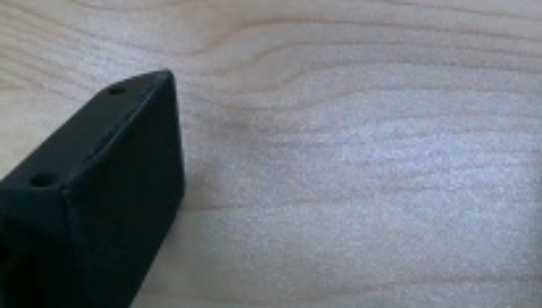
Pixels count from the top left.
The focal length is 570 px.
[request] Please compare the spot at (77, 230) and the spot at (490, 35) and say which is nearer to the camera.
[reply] The spot at (77, 230).
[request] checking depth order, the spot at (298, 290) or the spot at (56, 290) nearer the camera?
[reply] The spot at (56, 290).
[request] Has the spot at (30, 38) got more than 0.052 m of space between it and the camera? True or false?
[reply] True.
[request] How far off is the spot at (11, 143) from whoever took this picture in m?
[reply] 0.116 m.
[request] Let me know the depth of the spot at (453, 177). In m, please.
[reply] 0.104 m.
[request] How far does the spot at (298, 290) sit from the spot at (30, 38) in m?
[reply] 0.076 m.
